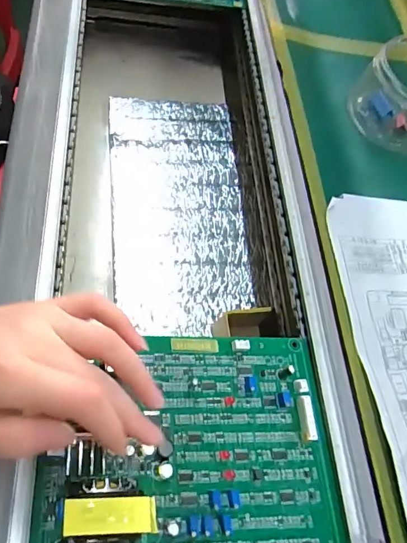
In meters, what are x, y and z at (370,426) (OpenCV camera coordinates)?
(0.107, 0.101, 0.303)

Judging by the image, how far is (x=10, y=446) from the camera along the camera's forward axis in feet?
0.585

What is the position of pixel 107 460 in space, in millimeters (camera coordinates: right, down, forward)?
(-61, 117, 261)

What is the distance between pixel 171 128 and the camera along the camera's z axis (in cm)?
51.4

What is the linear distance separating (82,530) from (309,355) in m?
0.196

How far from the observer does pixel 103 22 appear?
1.758 ft

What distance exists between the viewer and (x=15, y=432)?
17.7cm

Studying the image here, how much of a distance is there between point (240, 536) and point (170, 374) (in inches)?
4.01

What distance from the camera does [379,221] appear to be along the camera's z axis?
0.375m

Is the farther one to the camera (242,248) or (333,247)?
(242,248)

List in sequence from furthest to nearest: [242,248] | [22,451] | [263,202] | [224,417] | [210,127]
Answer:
1. [210,127]
2. [242,248]
3. [263,202]
4. [224,417]
5. [22,451]

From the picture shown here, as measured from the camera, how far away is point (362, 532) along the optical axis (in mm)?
285

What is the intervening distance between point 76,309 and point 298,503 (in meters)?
0.189

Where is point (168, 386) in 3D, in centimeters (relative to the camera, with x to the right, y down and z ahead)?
(-2.6, 7.8, 29.1)

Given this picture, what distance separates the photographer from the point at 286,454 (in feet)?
0.966

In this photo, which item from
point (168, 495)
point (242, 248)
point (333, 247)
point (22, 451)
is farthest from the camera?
point (242, 248)

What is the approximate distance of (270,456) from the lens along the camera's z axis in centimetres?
29.0

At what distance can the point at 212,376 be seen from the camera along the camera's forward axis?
0.991 feet

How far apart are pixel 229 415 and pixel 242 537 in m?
0.068

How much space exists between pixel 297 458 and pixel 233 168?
328 millimetres

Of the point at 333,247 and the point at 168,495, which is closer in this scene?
the point at 168,495

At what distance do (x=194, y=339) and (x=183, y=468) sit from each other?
0.083 meters

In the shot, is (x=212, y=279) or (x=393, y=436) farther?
(x=212, y=279)
